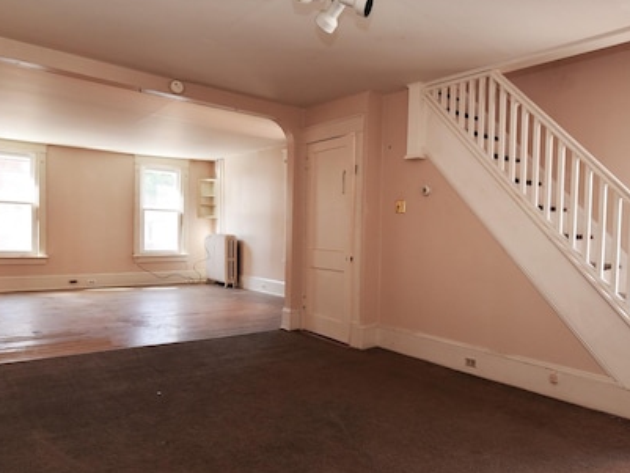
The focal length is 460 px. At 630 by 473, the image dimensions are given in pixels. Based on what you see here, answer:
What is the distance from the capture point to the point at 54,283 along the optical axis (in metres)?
8.74

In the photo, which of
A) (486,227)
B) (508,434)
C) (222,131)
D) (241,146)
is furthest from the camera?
(241,146)

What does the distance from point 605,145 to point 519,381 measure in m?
2.07

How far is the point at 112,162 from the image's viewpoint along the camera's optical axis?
30.0 feet

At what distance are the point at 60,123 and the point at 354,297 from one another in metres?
5.06

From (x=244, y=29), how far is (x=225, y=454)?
104 inches

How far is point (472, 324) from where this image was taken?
3.66 metres

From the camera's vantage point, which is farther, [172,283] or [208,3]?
[172,283]

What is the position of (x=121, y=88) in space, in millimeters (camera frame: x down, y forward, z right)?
(-1398, 4709, -1787)

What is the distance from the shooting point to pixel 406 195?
430 centimetres

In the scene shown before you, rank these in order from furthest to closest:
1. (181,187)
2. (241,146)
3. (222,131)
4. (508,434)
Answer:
(181,187) → (241,146) → (222,131) → (508,434)

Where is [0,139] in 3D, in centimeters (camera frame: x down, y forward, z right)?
(-155, 824, -495)

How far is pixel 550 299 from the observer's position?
10.1 ft

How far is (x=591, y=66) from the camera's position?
3.61 meters

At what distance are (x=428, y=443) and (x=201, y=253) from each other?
8.22 metres

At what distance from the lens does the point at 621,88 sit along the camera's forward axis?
3.42 metres

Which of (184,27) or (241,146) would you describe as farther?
(241,146)

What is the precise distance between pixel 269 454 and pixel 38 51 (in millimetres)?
3433

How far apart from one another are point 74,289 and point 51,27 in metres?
6.26

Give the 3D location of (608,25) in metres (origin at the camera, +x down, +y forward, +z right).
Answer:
(-1.34, 2.69, 1.87)

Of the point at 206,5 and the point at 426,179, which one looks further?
the point at 426,179

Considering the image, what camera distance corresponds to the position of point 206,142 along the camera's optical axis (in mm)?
7969

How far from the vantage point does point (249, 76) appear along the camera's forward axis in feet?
13.8
